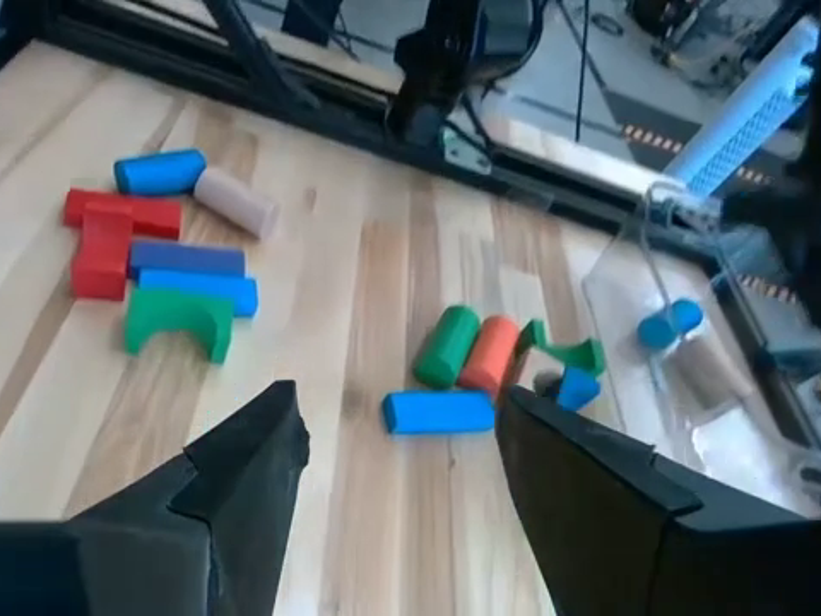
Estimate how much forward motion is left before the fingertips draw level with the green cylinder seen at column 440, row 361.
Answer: Roughly 9.7 inches
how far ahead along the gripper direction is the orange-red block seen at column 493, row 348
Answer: Roughly 10.4 inches
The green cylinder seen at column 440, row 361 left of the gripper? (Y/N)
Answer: N
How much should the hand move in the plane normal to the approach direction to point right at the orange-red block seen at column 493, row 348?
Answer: Right 3.4 inches, down 4.3 inches
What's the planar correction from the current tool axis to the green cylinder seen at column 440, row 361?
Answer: Right 1.8 inches, down 4.4 inches
